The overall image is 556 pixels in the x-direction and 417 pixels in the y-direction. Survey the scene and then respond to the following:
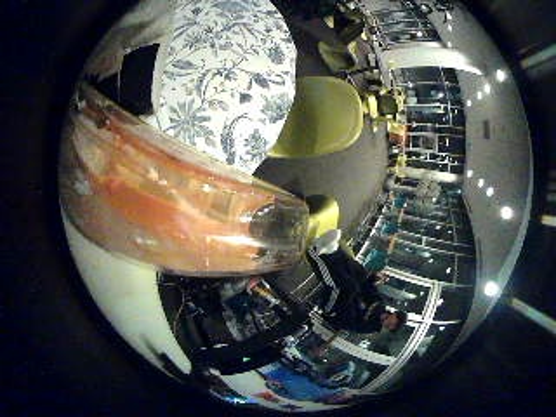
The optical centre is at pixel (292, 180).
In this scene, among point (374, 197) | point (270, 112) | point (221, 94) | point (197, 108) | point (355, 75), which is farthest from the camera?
point (374, 197)

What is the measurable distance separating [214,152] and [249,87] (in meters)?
0.188

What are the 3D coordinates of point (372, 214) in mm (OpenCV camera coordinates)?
(2529, 1320, 3792)

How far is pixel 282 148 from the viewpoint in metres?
0.745

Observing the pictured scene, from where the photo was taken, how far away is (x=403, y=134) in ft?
12.214

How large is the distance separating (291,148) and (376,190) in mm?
4211

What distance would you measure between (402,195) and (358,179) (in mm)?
2888

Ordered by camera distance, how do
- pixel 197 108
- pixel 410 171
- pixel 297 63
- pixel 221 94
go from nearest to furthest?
pixel 197 108
pixel 221 94
pixel 297 63
pixel 410 171

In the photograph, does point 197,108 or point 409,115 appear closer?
point 197,108

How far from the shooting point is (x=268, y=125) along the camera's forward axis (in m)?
0.345

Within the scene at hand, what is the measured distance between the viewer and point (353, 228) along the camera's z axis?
302.0 centimetres

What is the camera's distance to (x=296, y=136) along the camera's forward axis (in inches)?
28.40

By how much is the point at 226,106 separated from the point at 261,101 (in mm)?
97

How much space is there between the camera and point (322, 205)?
1.251 m

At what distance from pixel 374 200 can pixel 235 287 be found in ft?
14.426

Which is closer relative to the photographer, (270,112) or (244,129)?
(244,129)

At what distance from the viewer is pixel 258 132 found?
32.9cm

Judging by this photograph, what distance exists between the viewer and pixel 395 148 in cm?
454.2

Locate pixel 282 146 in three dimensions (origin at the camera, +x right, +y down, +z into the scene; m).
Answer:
(-0.074, -0.158, 0.743)

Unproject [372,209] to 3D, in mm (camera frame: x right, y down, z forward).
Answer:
(2545, 1156, 3842)

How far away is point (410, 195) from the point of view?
3826 mm

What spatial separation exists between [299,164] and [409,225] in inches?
170.52

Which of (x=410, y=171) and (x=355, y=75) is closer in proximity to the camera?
(x=355, y=75)
